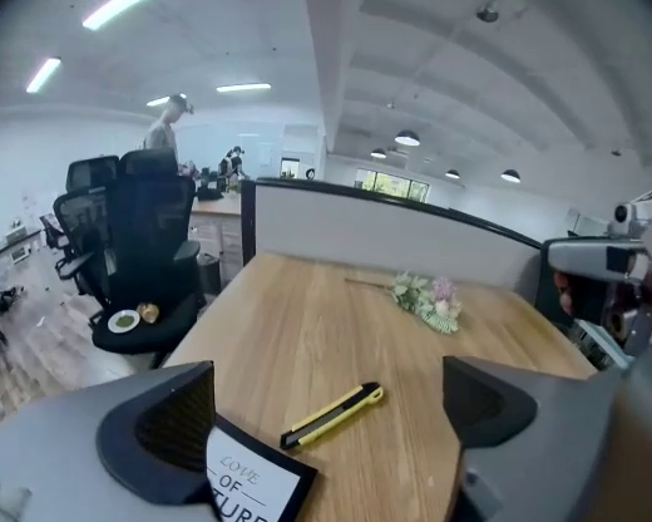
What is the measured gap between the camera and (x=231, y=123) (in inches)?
167.70

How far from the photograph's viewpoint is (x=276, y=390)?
0.796 feet

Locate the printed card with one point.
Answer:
[251, 492]

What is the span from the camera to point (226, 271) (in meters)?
2.094

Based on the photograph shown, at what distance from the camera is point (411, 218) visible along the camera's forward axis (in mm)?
635

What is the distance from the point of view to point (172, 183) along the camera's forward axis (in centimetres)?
82.5

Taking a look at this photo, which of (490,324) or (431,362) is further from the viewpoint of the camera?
(490,324)

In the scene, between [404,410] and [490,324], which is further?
[490,324]

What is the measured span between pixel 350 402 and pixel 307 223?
0.555 meters

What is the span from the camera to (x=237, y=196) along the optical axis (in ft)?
5.974

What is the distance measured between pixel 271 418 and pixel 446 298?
0.453 meters

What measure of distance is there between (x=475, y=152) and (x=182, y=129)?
9080mm

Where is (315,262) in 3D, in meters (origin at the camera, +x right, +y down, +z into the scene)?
(-0.039, 0.006, 0.676)

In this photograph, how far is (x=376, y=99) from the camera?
13.519 ft

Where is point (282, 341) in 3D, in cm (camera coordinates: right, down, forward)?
(-8.3, 15.2, 33.4)

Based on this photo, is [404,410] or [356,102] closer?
[404,410]

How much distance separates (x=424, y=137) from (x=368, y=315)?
22.003ft

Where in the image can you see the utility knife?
(334, 417)

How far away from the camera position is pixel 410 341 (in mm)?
368
